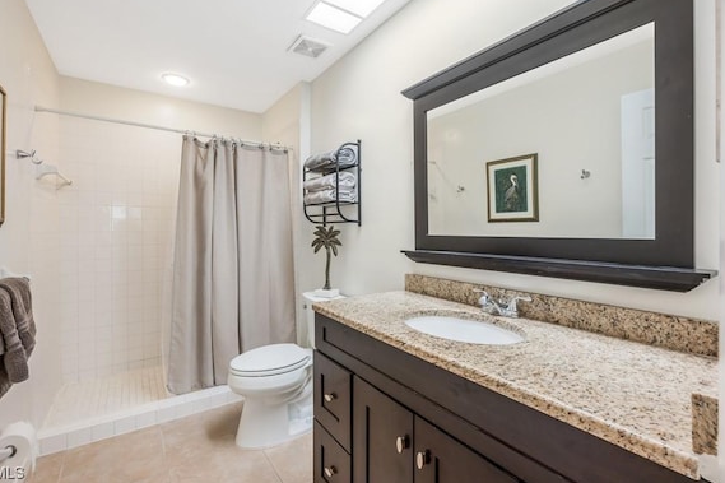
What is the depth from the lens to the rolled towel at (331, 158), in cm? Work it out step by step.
Opposite edges: (303, 164), (357, 155)
Actual size parallel to the image plane: about 33.0 cm
Size in pixels = sqrt((357 - 303)^2 + (164 - 155)^2) = 55 px
Focal length: about 340 px
Distance from the camera = focal length * actual size / size in pixels = 340 * 33.0 / 55 = 204.0 cm
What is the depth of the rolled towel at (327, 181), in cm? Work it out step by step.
Opposite edges: (303, 183), (357, 179)
Actual size parallel to the image plane: about 32.4 cm
Size in pixels = sqrt((357 - 303)^2 + (183 - 179)^2) = 54 px
Distance from the camera = focal length * actual size / size in pixels = 340 * 32.4 / 54 = 204.0 cm
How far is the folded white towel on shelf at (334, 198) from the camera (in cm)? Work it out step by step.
Opposite edges: (304, 198), (357, 196)
Actual size parallel to the image plane: about 31.6 cm
Size in pixels = sqrt((357 - 304)^2 + (198 - 196)^2) = 53 px
Distance from the camera = focal length * actual size / size in pixels = 340 * 31.6 / 53 = 202.7 cm
